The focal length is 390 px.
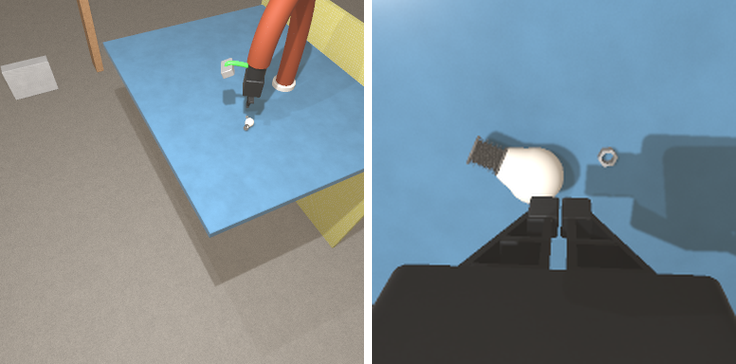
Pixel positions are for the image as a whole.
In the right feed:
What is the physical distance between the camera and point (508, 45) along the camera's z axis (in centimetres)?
19.8

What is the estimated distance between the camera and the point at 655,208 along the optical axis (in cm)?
24.0

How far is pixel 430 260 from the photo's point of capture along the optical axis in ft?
0.859

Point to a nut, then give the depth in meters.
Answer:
[607,161], 0.224 meters

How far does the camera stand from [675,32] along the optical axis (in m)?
0.193

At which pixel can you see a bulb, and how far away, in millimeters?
(521, 168), 201 millimeters

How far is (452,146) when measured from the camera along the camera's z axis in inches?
8.81

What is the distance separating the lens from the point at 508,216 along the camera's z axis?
24.5cm

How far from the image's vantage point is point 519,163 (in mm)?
201
